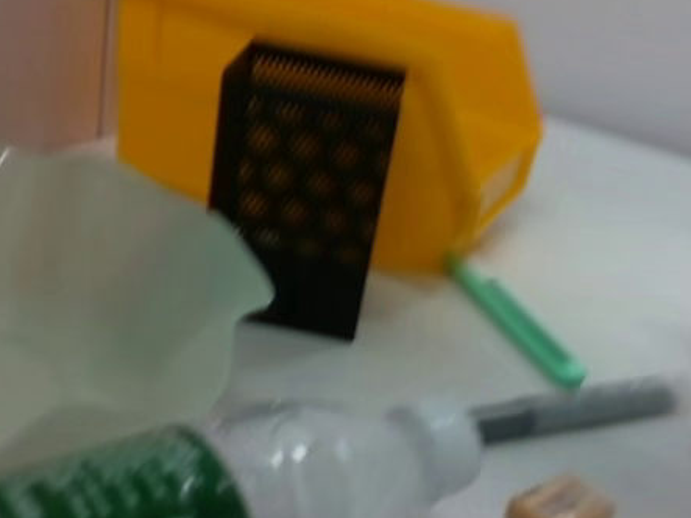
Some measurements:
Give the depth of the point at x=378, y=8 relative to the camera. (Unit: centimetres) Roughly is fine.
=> 57
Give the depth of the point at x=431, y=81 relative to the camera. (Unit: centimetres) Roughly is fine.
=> 44
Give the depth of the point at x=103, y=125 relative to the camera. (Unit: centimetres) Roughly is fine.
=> 59
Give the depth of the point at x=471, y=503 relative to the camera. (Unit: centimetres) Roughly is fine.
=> 33
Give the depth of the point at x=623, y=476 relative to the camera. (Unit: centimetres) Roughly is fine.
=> 36
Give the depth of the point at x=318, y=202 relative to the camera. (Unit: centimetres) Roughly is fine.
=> 39
